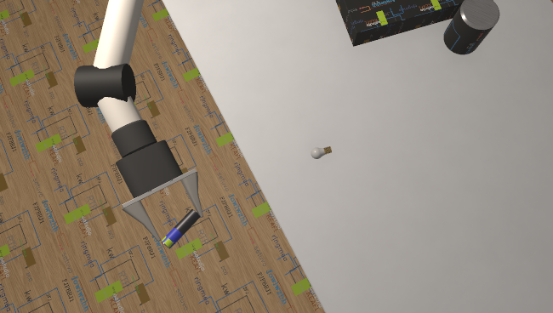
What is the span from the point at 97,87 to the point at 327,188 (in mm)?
437

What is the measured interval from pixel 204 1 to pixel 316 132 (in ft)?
1.244

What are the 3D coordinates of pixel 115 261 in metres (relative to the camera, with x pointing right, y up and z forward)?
(-0.617, -0.402, 1.786)

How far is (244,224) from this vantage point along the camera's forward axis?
70.80 inches

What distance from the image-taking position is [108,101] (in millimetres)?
672

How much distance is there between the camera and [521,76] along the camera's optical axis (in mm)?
902

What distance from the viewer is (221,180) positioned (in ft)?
6.053

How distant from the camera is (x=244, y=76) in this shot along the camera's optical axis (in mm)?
927

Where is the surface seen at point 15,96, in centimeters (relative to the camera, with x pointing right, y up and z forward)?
(-110.4, 25.5, 197.4)

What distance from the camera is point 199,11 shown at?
96.9 cm

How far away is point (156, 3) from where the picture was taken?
6.751 ft

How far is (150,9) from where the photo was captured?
6.730 ft

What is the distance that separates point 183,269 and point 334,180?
1.085 meters
